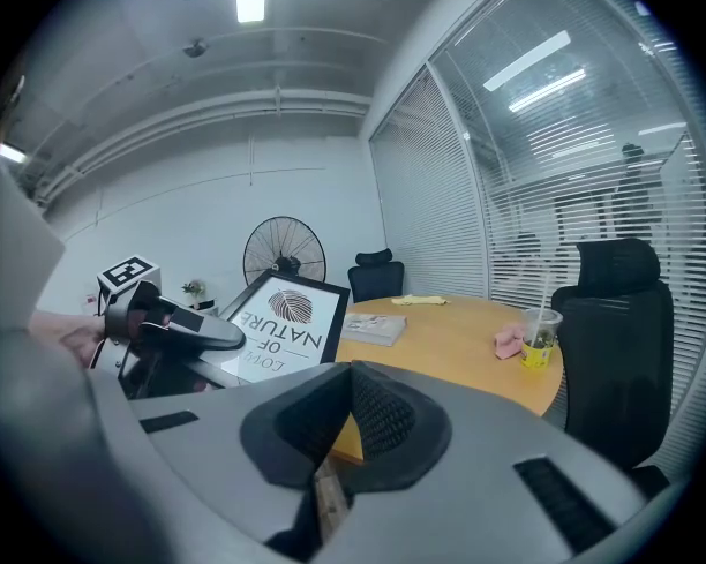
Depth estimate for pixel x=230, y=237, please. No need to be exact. 5 feet
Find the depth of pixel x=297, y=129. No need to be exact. 6 feet
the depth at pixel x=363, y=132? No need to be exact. 6 feet
